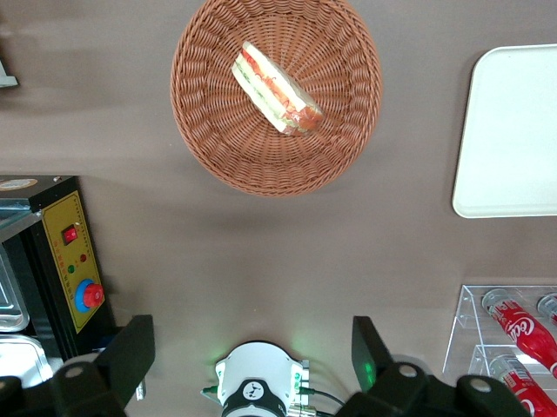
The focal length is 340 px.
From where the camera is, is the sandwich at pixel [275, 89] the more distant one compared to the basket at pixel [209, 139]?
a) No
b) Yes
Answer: a)
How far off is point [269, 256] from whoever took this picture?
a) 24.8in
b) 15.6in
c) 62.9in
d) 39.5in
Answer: a)
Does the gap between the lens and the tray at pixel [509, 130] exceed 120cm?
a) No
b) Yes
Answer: a)
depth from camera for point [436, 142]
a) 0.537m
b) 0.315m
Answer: a)
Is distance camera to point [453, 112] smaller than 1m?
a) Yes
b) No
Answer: a)
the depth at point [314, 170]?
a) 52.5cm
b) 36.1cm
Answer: a)
